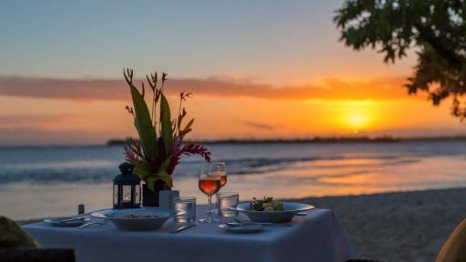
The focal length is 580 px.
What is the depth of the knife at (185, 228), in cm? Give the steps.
Opposite edges: (170, 232), (196, 223)
Real size across the line of sight ≈ 11.2 cm
Size in the image = √((196 − 170)² + (232 − 223)²) = 28 px
Distance = focal length × real size ÷ size in the image = 580 × 11.2 ÷ 28 = 232.0 cm
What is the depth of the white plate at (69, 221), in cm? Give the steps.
Opposite edges: (44, 222), (90, 220)
Real size across the line of sight ≈ 19.9 cm
Size in the image = √((90 − 44)² + (222 − 220)²) = 46 px
Distance = focal length × real size ÷ size in the image = 580 × 19.9 ÷ 46 = 250.9 cm
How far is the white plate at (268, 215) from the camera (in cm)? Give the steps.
Opposite edges: (231, 208), (314, 208)
Real size across the line of sight ≈ 36.4 cm
Size in the image = 314 − 231 = 83 px
Distance = focal length × real size ÷ size in the image = 580 × 36.4 ÷ 83 = 254.4 cm
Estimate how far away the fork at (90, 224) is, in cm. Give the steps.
Opposite edges: (78, 226), (106, 223)
Real size across the line of sight ≈ 12.6 cm
Size in the image = √((106 − 78)² + (226 − 223)²) = 28 px
Distance = focal length × real size ÷ size in the image = 580 × 12.6 ÷ 28 = 261.0 cm
